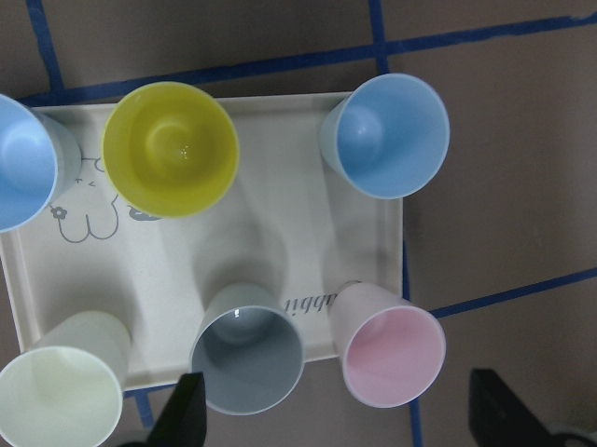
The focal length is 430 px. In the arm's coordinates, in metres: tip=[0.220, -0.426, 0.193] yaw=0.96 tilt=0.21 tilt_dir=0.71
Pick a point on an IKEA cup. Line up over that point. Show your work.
IKEA cup: at (384, 139)
Spot straight below the gripper: (267, 256)
Gap right in the image ~ 0.094 m
Gap up in the image ~ 0.093 m
Image right, in the arm's axes = (cos(yaw), sin(yaw)) = (cos(0.96), sin(0.96)) = (0.574, 0.819)
Image up, in the arm's axes = (-sin(yaw), cos(yaw)) = (-0.819, 0.574)
Move = gap right * image right + gap up * image up = 0.094 * (0.574, 0.819) + 0.093 * (-0.819, 0.574) = (-0.022, 0.130) m
New position = tip + move = (0.220, -0.426) + (-0.022, 0.130) = (0.198, -0.296) m
Distance to move = sqrt((-0.022)**2 + 0.130**2) = 0.132 m
Lined up already (within 0.02 m)? 0.132 >= 0.02, so no
